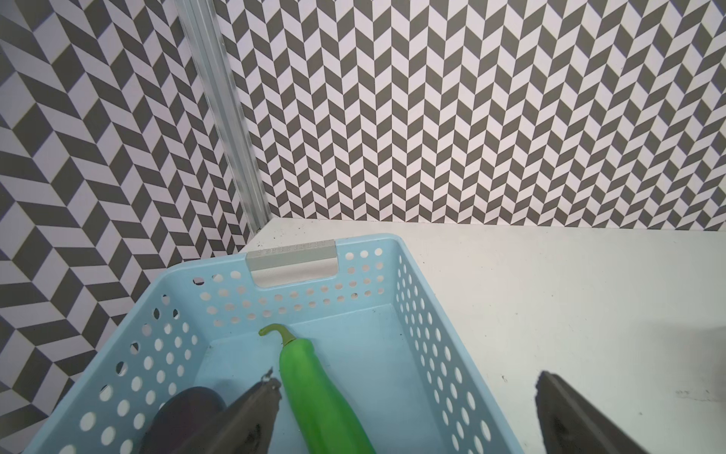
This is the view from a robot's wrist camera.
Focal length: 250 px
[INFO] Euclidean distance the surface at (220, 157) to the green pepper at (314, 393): 37.7 cm
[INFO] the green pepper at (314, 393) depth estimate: 20.5 cm
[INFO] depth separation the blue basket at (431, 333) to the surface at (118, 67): 5.9 cm
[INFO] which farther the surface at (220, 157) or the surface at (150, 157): The surface at (220, 157)
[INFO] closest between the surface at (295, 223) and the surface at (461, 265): The surface at (461, 265)
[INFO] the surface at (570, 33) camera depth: 34.2 cm
